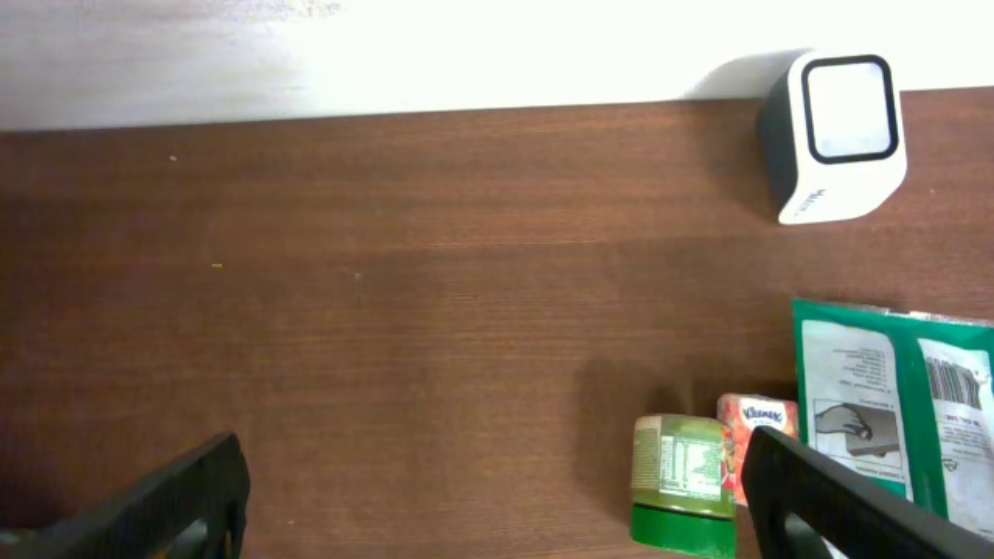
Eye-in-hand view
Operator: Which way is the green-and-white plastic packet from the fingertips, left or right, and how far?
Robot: Around 0.278 m right.
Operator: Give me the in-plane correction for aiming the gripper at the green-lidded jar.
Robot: Move 0.118 m right and 0.175 m down.
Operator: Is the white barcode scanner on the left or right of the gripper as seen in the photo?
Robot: Right!
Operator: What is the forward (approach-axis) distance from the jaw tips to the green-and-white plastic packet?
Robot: Roughly 0.207 m.
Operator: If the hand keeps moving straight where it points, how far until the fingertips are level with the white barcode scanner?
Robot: 0.342 m more.
